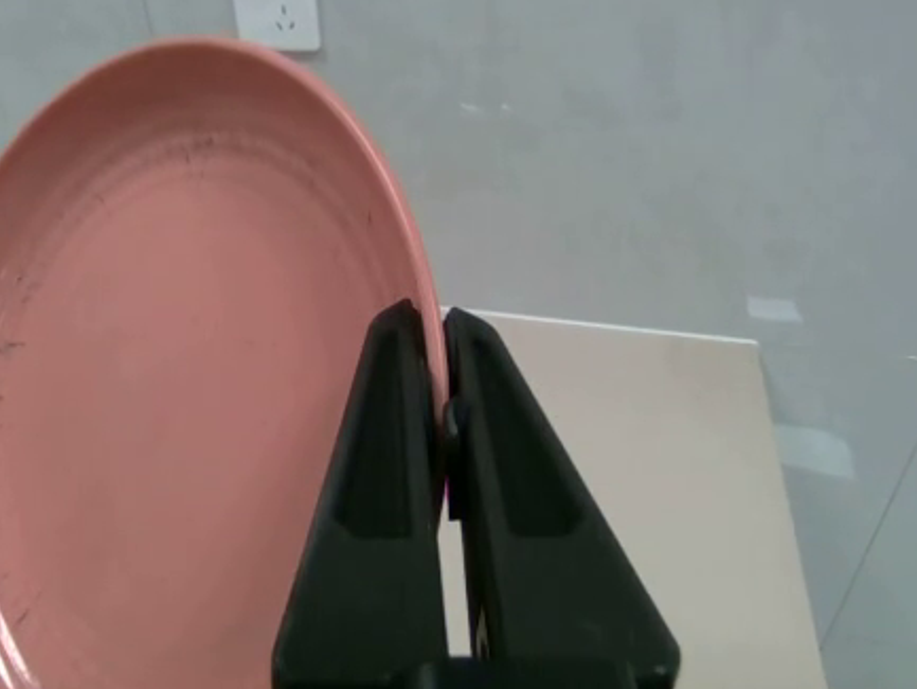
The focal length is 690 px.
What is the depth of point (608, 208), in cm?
63.8
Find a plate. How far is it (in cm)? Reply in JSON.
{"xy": [155, 369], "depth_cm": 17.4}
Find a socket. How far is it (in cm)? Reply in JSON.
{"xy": [276, 5], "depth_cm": 59.7}
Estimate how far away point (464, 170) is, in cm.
66.2
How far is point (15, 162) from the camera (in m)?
0.183
